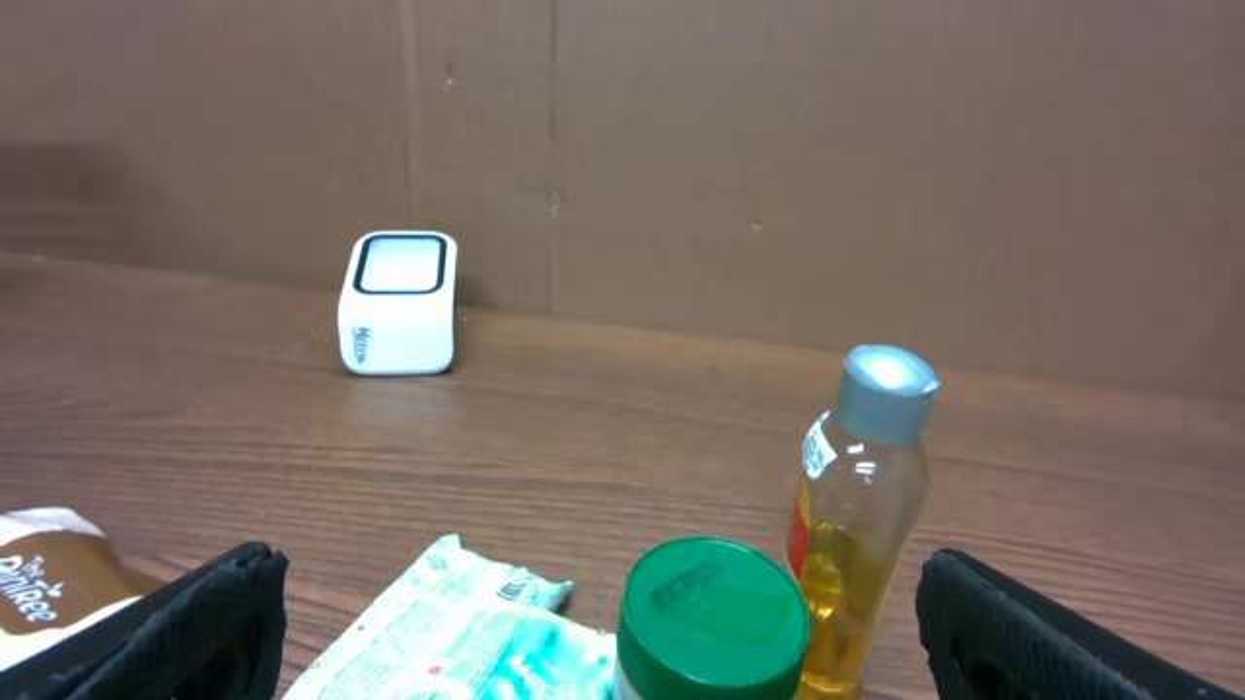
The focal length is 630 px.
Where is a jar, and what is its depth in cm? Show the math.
Position in the image: (711, 621)
Opposite edges: (619, 618), (808, 618)
Apparent size = 808 − 619 = 189 px
Physical size ≈ 6.2 cm
Distance from the camera = focal length × physical size ÷ apparent size = 630 × 6.2 ÷ 189 = 20.7 cm
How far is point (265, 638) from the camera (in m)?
0.090
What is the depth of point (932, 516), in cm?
39.2
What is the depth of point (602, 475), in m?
0.414
